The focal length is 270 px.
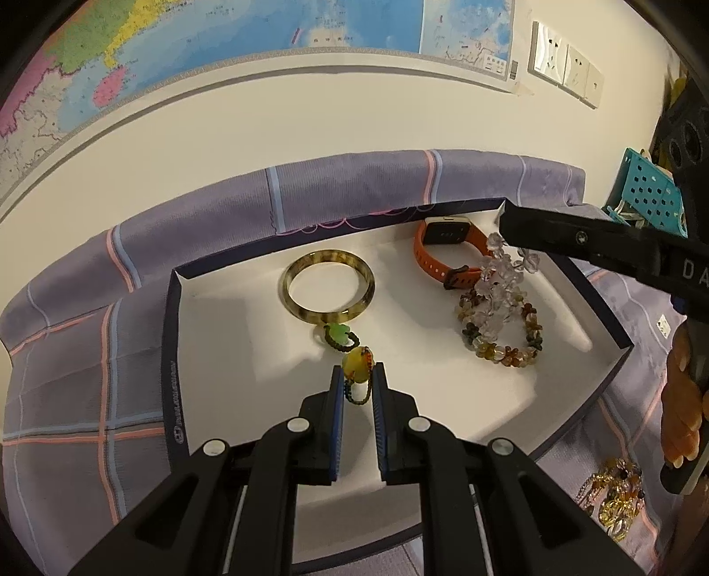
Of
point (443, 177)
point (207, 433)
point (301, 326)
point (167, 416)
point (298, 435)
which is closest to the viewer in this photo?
point (298, 435)

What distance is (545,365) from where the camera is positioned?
153 mm

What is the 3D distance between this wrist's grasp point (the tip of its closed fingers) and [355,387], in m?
0.012

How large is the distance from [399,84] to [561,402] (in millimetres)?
304

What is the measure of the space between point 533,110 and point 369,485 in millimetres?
468

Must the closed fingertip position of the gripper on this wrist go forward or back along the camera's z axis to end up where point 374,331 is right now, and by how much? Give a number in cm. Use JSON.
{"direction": "forward", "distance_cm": 3.7}

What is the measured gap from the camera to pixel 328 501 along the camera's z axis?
108 millimetres

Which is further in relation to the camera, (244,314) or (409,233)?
(409,233)

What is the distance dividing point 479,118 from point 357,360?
32.1 centimetres

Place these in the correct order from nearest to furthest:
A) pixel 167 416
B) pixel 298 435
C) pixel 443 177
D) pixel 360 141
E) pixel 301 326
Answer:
pixel 298 435
pixel 167 416
pixel 301 326
pixel 360 141
pixel 443 177

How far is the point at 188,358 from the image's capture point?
145 mm

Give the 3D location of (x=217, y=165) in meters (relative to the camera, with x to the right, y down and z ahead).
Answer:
(-0.126, -0.129, 0.200)

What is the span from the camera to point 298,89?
176mm

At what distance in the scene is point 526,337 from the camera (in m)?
0.164

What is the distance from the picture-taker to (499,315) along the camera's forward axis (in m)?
0.145

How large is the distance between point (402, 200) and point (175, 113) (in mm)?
245

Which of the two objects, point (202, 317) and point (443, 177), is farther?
point (443, 177)

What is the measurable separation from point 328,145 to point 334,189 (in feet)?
0.153

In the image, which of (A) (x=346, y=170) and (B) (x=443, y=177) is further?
(B) (x=443, y=177)

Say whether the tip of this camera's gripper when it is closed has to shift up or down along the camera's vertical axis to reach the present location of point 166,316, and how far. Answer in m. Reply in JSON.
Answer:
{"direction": "up", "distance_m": 0.029}

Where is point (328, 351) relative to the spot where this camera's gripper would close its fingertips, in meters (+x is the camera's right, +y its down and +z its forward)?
(-0.016, -0.008, 0.028)

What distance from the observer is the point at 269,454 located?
0.212ft

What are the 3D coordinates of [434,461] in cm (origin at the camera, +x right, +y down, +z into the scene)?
(2.1, 4.2, 6.3)

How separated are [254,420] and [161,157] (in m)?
0.230

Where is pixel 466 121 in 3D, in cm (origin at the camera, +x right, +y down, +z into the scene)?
(13.3, -22.1, 24.9)

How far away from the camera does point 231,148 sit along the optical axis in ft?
0.640

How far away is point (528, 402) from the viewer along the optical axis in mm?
138
